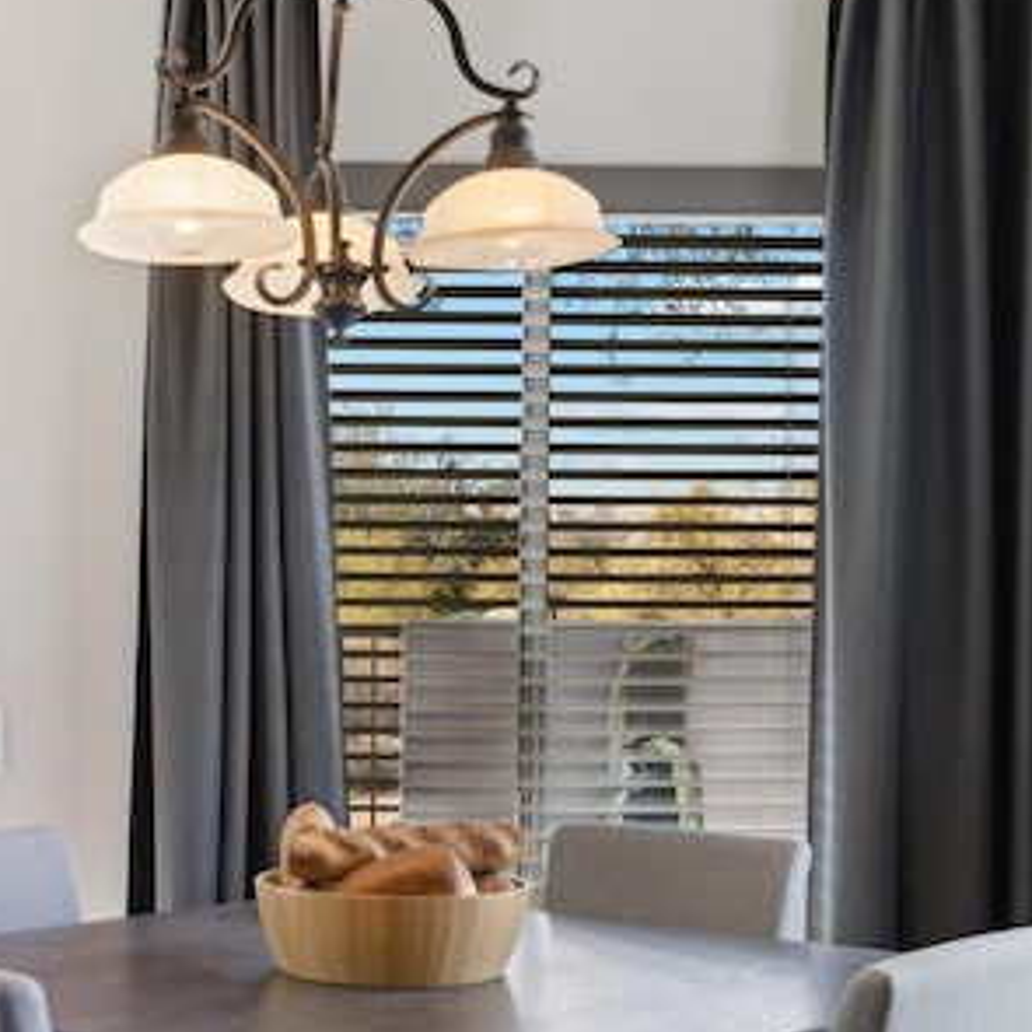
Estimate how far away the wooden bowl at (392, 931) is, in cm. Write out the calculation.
Opposite edges: (256, 913), (526, 929)
Physical size ≈ 29.4 cm
Apparent size = √((526 - 256)² + (929 - 913)²) = 270 px
Focal length ≈ 1930 px
Distance = focal length × physical size / apparent size = 1930 × 29.4 / 270 = 210.2 cm
